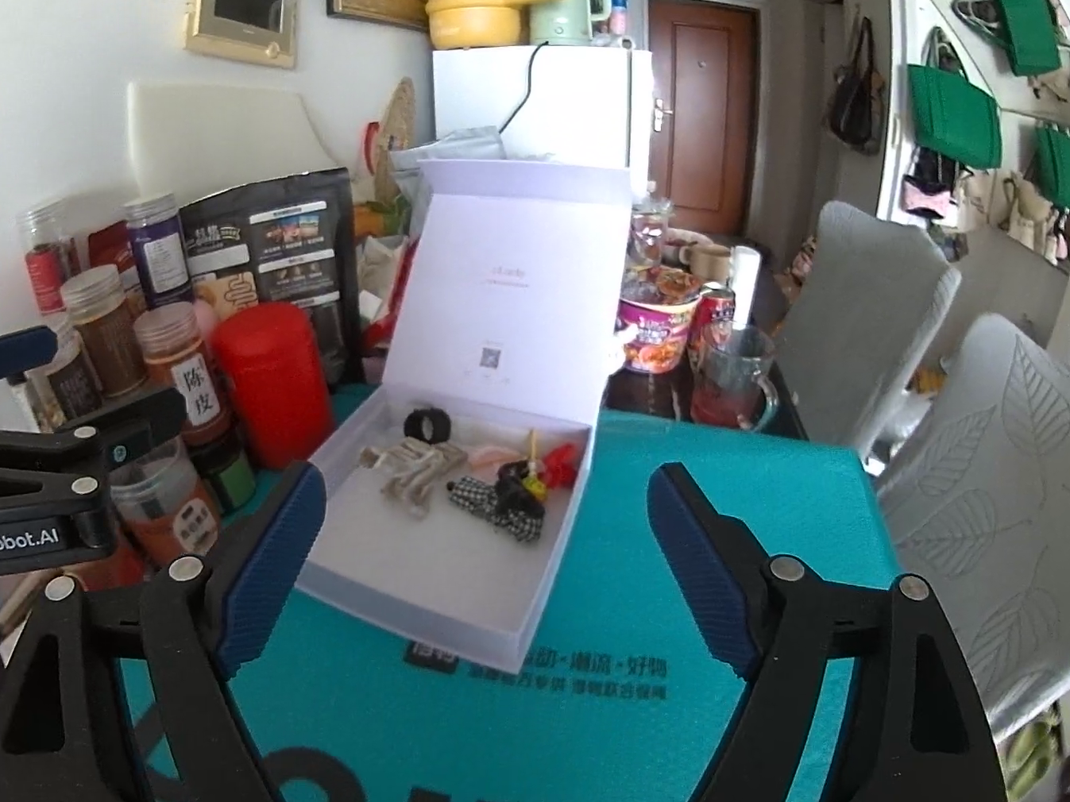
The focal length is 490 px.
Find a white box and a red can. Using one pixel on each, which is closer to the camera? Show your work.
White box: at (521, 251), depth ≈ 48.3 cm
Red can: at (716, 304), depth ≈ 60.8 cm
Comparison: 48.3 < 60.8
Closer to the camera: white box
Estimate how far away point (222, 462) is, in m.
0.381
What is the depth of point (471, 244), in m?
0.503
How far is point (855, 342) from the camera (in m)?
0.661
